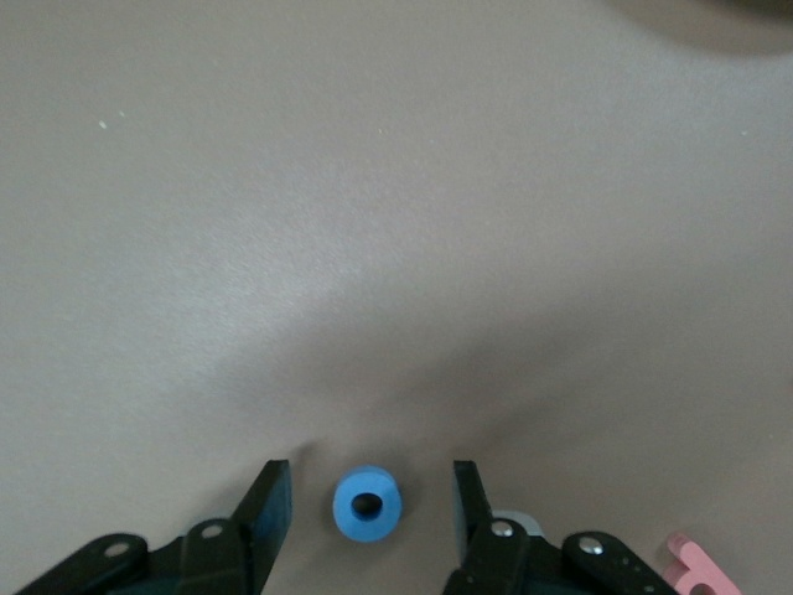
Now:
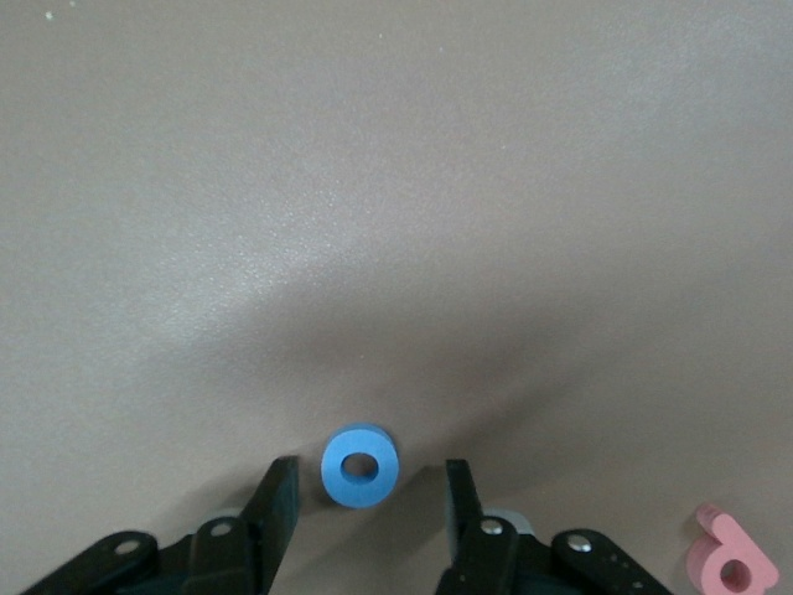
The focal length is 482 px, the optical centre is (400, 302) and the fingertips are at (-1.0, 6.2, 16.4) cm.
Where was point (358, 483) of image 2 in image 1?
[365, 520]
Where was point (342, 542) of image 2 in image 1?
[352, 575]
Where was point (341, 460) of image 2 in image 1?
[351, 499]
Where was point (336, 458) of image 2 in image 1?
[346, 497]
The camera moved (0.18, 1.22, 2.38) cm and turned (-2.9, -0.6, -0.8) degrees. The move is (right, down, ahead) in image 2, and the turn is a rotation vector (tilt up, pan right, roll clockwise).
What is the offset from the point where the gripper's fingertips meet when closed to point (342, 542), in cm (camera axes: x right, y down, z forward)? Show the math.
Match in image 1: (352, 575)
Lens distortion: small
Without the rotation = (352, 575) rotated by (2.9, 0.6, 0.8) degrees = (355, 543)
Parallax in x = 355 - 342 = 13 px
Pixels from centre = 355 - 400 = -45 px
Depth = (focal length * move right - pixels from centre * move ahead) / parallax = (482 * 0.18 - (-45) * 2.38) / 13 = (86.76 - (-107.1)) / 13 = 193.86 / 13 = 14.9 cm
Right of the camera = (x - centre x) * depth / focal length = (342 - 400) * 14.9 / 482 = -1.8 cm
Down from the camera = (y - centre y) * depth / focal length = (542 - 302) * 14.9 / 482 = 7.4 cm
Offset = (right, down, depth) - fingertips = (-1.8, 7.4, 14.9) - (-1.0, 6.2, 16.4) = (-0.8, 1.2, -1.5) cm
Would the fingertips close on that exact spot? maybe
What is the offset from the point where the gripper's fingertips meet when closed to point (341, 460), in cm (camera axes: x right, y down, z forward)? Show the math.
Match in image 1: (351, 499)
Lens distortion: small, but the parallax is too slight for a reliable depth
Depth: about 15.0 cm
Right of the camera = (x - centre x) * depth / focal length = (341 - 400) * 15.0 / 482 = -1.8 cm
Down from the camera = (y - centre y) * depth / focal length = (460 - 302) * 15.0 / 482 = 4.9 cm
Offset = (right, down, depth) - fingertips = (-1.8, 4.9, 15.0) - (-1.0, 6.2, 16.4) = (-0.8, -1.3, -1.4) cm
Would the fingertips close on that exact spot? maybe
